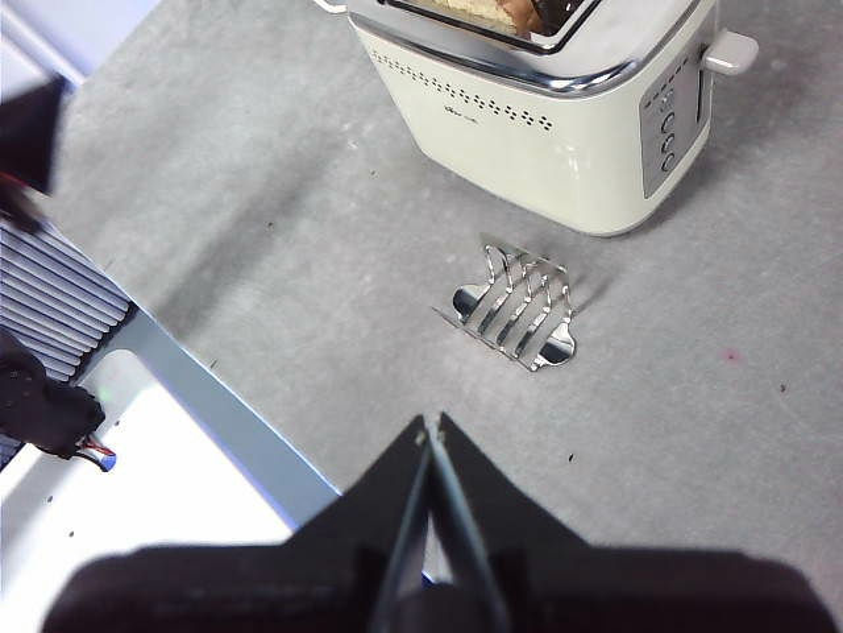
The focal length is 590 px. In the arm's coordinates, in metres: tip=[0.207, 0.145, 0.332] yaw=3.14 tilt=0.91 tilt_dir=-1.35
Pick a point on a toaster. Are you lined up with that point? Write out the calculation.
Toaster: at (540, 99)
Going straight down, the gripper lands at: (566, 589)
Error right in the picture ~ 0.027 m (as if seen from straight overhead; perspective puts the point's pixel left of the landing spot)
Error up in the picture ~ 0.250 m
Picture right, in the arm's axes = (cos(yaw), sin(yaw)) = (cos(3.14), sin(3.14)) = (-1.000, 0.002)
Picture up, in the arm's axes = (-sin(yaw), cos(yaw)) = (-0.002, -1.000)
Move = error right * picture right + error up * picture up = 0.027 * (-1.000, 0.002) + 0.250 * (-0.002, -1.000) = (-0.028, -0.250) m
Goal = tip + move = (0.207, 0.145) + (-0.028, -0.250) = (0.179, -0.105) m
Length of the move = sqrt((-0.028)**2 + (-0.250)**2) = 0.252 m
Lined up (within 0.02 m)? 0.252 >= 0.02, so no
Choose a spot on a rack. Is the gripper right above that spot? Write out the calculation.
Rack: at (516, 307)
Going straight down, the gripper lands at: (566, 589)
Error right in the picture ~ -0.016 m
Error up in the picture ~ 0.209 m
Picture right, in the arm's axes = (cos(yaw), sin(yaw)) = (cos(3.14), sin(3.14)) = (-1.000, 0.002)
Picture up, in the arm's axes = (-sin(yaw), cos(yaw)) = (-0.002, -1.000)
Move = error right * picture right + error up * picture up = -0.016 * (-1.000, 0.002) + 0.209 * (-0.002, -1.000) = (0.016, -0.209) m
Goal = tip + move = (0.207, 0.145) + (0.016, -0.209) = (0.223, -0.064) m
Length of the move = sqrt(0.016**2 + (-0.209)**2) = 0.210 m
Lined up (within 0.02 m)? 0.210 >= 0.02, so no
